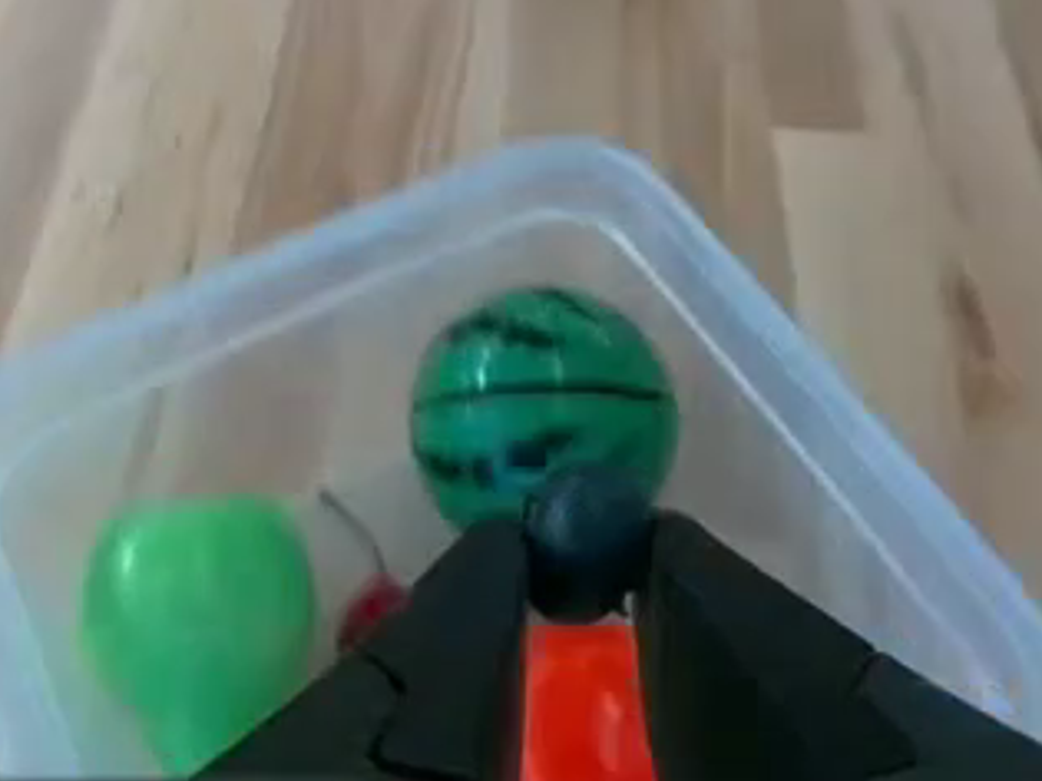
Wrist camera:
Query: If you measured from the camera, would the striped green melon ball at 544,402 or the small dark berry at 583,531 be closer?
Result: The small dark berry, it seems.
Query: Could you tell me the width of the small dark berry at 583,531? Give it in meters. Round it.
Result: That'd be about 0.01 m.
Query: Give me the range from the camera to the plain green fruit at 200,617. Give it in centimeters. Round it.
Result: Somewhere near 21 cm.
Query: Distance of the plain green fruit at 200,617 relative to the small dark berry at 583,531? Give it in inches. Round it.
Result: It's about 5 in.
